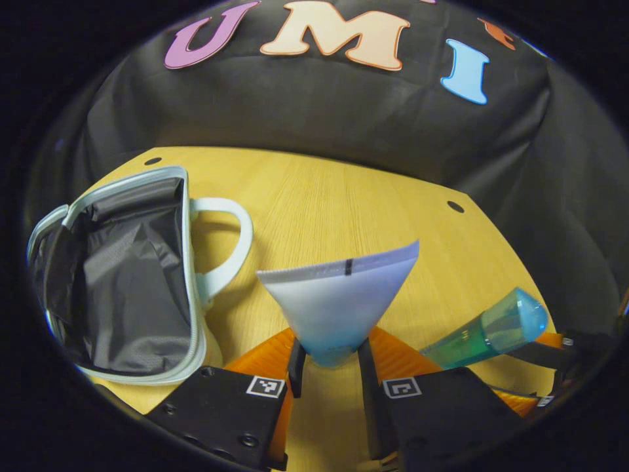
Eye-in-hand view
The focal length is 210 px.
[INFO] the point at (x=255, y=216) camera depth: 12 inches
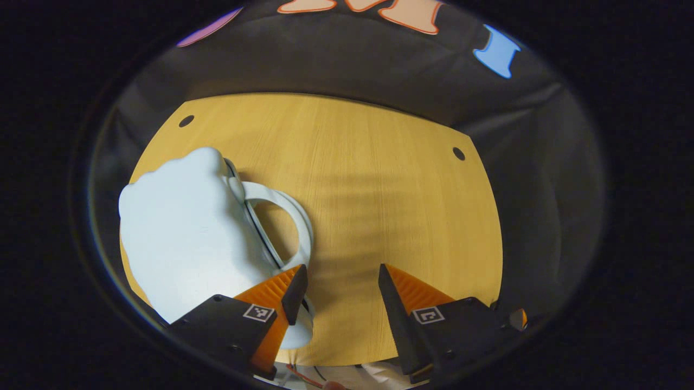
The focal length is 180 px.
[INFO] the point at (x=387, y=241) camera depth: 12 inches
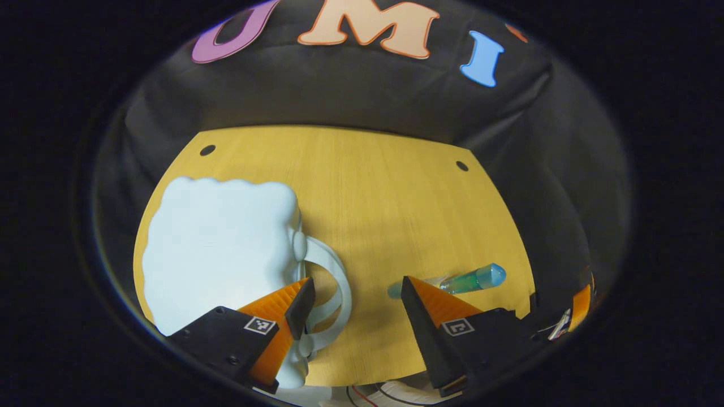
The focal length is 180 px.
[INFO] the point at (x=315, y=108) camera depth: 18 inches
